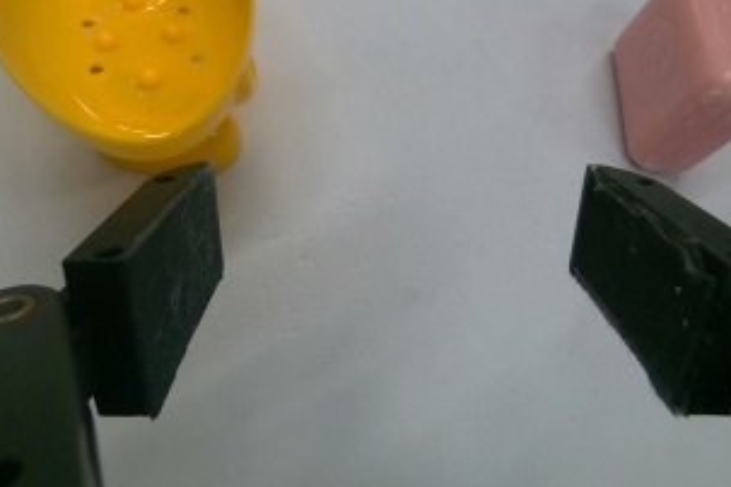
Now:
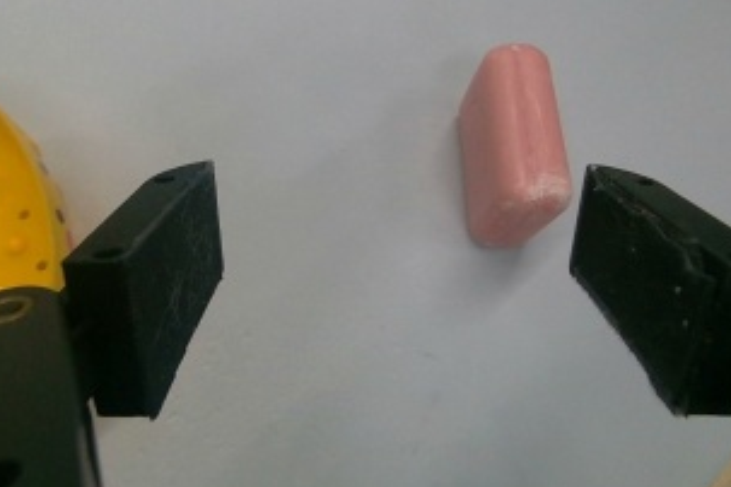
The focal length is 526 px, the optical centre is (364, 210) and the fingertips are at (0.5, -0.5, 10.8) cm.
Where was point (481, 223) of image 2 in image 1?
[650, 134]
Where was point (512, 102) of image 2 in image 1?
[709, 5]
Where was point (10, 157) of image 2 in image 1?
out of view
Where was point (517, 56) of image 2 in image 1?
out of view
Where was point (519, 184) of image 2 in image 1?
[727, 72]
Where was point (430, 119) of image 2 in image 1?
[582, 49]
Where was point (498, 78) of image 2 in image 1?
out of view
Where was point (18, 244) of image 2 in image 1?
[175, 32]
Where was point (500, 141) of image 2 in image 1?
[699, 38]
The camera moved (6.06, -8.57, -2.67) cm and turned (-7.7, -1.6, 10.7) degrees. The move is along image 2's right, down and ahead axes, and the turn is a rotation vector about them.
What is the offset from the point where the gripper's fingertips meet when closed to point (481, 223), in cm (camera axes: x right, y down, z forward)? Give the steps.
Same point in image 1: (650, 134)
Lens distortion: small
Without the rotation = (650, 134) rotated by (7.7, 1.6, -10.7) degrees = (653, 2)
Parallax in y = 2 − 223 = -221 px
Pixels from centre = 2 − 210 = -208 px
Depth = (focal length × move down − pixels from centre × move ahead) / parallax = (526 × (-8.57) − (-208) × (-2.67)) / (-221) = (-4507.82 − 555.36) / (-221) = -5063.18 / (-221) = 22.9 cm
Right of the camera = (x − centre x) × depth / focal length = (481 − 364) × 22.9 / 526 = 5.1 cm
Down from the camera = (y − centre y) × depth / focal length = (223 − 210) × 22.9 / 526 = 0.6 cm
From the fingertips = (right, down, depth) − fingertips = (5.1, 0.6, 22.9) − (0.5, -0.5, 10.8) = (4.6, 1.1, 12.1) cm
Is that point where the fingertips would close? no
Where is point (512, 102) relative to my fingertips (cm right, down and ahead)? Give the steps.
Same point in image 1: (709, 5)
Lens distortion: small
Without the rotation = (709, 5) rotated by (7.7, 1.6, -10.7) degrees = (702, -156)
Parallax in y = -156 − 102 = -258 px
Pixels from centre = -156 − 210 = -366 px
Depth = (focal length × move down − pixels from centre × move ahead) / parallax = (526 × (-8.57) − (-366) × (-2.67)) / (-258) = (-4507.82 − 977.22) / (-258) = -5485.04 / (-258) = 21.3 cm
Right of the camera = (x − centre x) × depth / focal length = (512 − 364) × 21.3 / 526 = 6.0 cm
Down from the camera = (y − centre y) × depth / focal length = (102 − 210) × 21.3 / 526 = -4.4 cm
From the fingertips = (right, down, depth) − fingertips = (6.0, -4.4, 21.3) − (0.5, -0.5, 10.8) = (5.5, -3.9, 10.5) cm
Is that point where the fingertips would close? no
